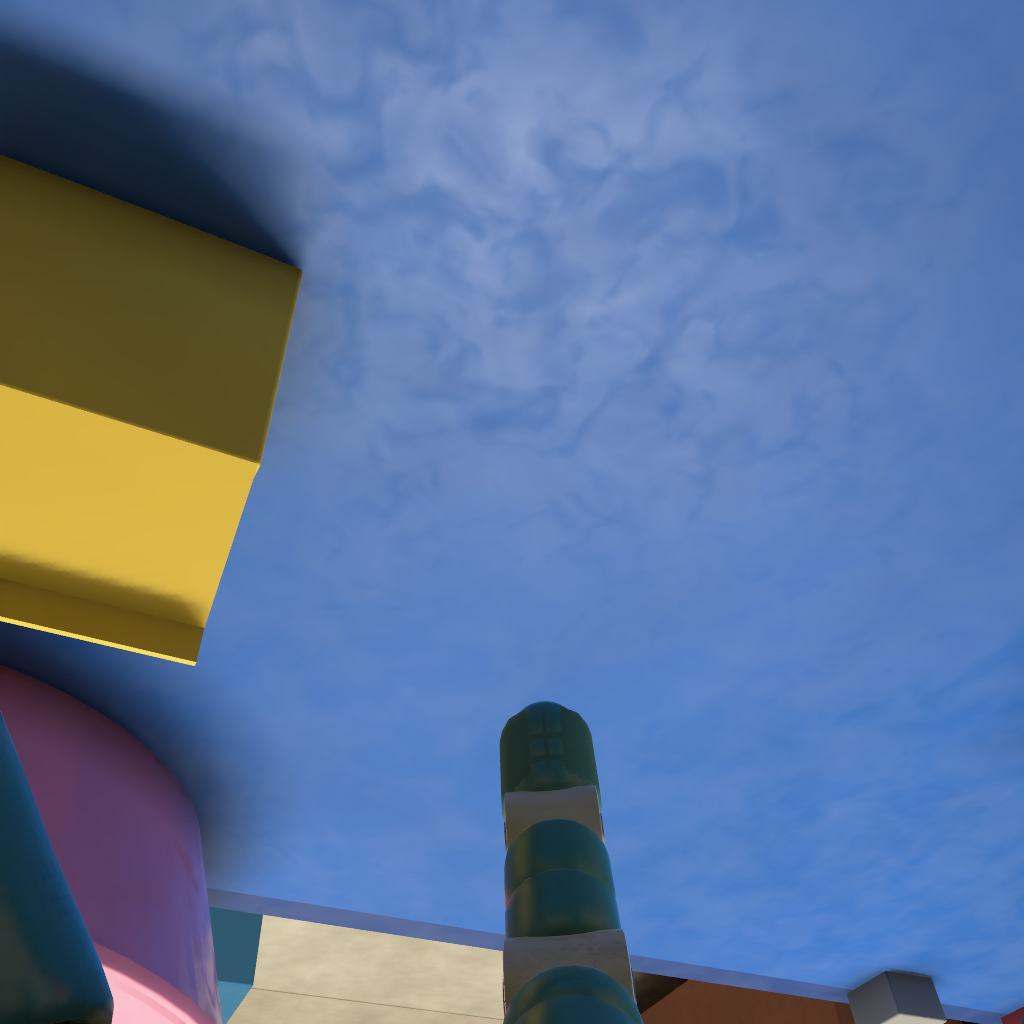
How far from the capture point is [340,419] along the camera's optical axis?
0.450m

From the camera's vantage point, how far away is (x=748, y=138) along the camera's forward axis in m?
0.370

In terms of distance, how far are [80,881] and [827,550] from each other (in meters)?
0.428

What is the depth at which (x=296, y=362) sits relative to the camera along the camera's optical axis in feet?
1.403

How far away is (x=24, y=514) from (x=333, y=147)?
0.177m

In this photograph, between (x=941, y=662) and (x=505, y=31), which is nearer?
(x=505, y=31)

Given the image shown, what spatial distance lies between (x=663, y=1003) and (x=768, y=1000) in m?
0.420

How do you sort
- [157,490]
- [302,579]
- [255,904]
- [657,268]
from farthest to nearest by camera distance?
[255,904] → [302,579] → [657,268] → [157,490]

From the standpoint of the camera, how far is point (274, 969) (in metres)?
2.579

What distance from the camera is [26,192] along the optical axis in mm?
349

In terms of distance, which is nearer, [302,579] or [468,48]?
[468,48]

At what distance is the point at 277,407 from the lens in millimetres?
444

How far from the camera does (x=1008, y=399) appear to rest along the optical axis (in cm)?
46.3

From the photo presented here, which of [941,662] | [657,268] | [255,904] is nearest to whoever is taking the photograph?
[657,268]

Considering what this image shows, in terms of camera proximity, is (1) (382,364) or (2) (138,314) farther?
(1) (382,364)

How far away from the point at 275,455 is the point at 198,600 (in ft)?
0.539

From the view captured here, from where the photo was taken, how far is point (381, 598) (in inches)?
21.04

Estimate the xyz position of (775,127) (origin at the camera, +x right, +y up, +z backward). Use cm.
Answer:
(10.1, 14.7, -36.8)

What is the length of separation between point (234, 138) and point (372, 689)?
1.111 ft

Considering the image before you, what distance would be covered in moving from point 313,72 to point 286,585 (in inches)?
10.67

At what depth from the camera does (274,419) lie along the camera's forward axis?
44.8 centimetres

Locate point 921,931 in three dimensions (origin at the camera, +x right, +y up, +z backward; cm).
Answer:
(37.1, -38.0, -87.0)

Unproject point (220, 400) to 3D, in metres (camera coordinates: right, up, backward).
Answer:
(-0.096, 0.037, -0.318)
